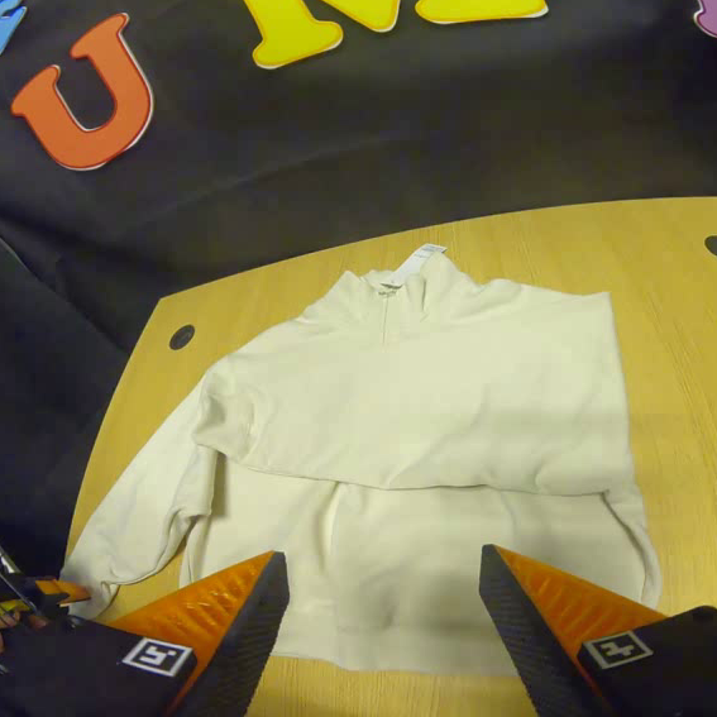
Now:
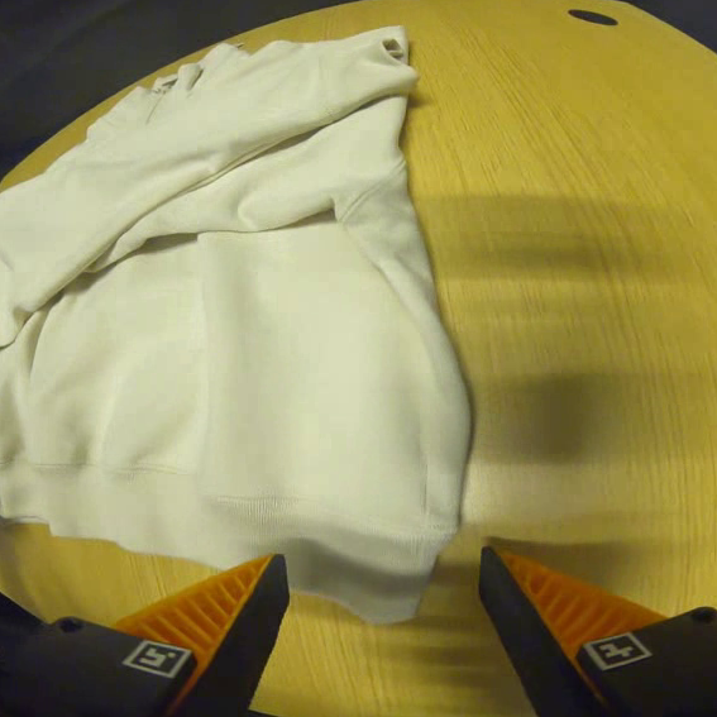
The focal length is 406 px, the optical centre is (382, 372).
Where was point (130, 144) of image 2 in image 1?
[382, 358]
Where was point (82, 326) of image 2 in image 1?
[389, 534]
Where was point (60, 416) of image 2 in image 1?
[369, 599]
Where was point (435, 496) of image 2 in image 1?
hidden
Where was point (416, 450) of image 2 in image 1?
hidden
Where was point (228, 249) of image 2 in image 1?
[532, 505]
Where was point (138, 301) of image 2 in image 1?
[451, 526]
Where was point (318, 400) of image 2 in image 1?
hidden
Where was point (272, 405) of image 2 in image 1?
hidden
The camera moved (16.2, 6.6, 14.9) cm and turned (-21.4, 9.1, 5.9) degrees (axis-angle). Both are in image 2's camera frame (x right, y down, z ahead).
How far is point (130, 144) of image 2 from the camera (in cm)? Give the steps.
Match in image 1: (382, 358)
Lens distortion: too large to triangulate
Estimated depth ≈ 27.9 cm
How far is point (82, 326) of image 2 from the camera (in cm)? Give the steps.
Match in image 1: (389, 534)
Lens distortion: too large to triangulate
Estimated depth ≈ 21.9 cm
